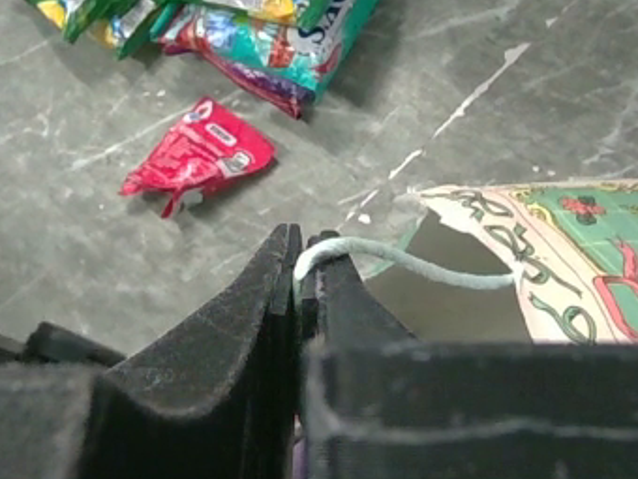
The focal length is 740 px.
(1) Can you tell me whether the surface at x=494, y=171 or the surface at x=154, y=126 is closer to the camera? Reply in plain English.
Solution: Comparing the surface at x=494, y=171 and the surface at x=154, y=126, the smaller distance from the camera belongs to the surface at x=494, y=171.
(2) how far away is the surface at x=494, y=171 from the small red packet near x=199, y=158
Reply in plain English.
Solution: The small red packet near x=199, y=158 and the surface at x=494, y=171 sit about 21 centimetres from each other.
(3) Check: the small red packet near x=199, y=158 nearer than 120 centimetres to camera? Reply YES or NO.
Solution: YES
